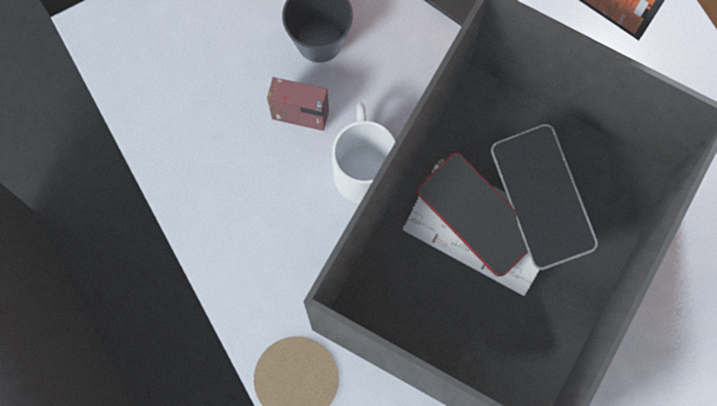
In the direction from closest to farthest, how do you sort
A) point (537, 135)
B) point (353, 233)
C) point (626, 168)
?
point (353, 233) < point (537, 135) < point (626, 168)

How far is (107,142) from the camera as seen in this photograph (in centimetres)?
210.3

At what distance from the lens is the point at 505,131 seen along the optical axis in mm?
1408

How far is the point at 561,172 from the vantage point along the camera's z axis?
4.238ft

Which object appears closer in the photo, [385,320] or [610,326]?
[610,326]

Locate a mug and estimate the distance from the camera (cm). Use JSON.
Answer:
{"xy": [359, 155], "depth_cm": 139.9}

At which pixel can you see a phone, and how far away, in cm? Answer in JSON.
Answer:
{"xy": [544, 197], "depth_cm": 129.2}

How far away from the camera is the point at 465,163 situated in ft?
4.257

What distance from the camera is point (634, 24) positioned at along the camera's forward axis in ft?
4.336

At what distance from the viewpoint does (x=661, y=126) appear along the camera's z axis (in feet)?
4.263

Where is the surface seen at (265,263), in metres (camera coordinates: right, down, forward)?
(-0.114, 0.074, 1.370)

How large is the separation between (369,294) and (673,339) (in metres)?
0.369

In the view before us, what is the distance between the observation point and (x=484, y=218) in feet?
4.244

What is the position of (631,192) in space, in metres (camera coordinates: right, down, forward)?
(0.338, -0.013, 1.389)

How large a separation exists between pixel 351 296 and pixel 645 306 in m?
0.357

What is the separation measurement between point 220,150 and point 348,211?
18.0 centimetres

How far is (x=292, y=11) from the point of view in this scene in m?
1.391

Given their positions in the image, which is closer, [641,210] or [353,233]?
[353,233]

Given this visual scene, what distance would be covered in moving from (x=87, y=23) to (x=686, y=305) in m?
0.833
